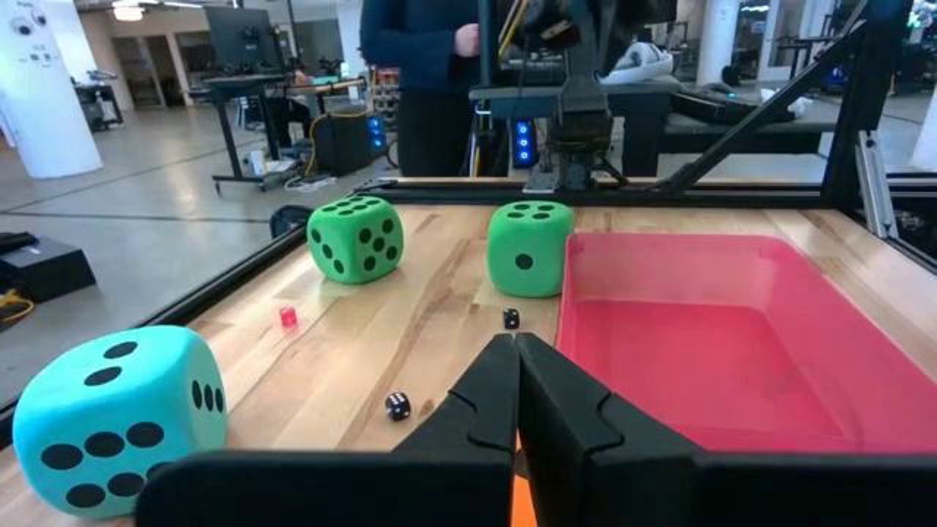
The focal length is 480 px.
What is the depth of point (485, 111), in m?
1.115
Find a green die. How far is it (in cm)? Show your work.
Location: (353, 229)
Endpoints: (312, 255), (399, 225)
Apparent size = √((399 - 312)² + (255 - 225)²) = 92 px
Physical size ≈ 10.4 cm
Depth = focal length × physical size / apparent size = 480 × 10.4 / 92 = 54.3 cm
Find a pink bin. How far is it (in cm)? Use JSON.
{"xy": [707, 322], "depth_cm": 41.5}
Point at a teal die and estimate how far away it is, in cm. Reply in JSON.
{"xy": [122, 410], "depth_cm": 24.3}
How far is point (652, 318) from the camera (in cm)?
42.9
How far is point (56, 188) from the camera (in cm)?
456.6
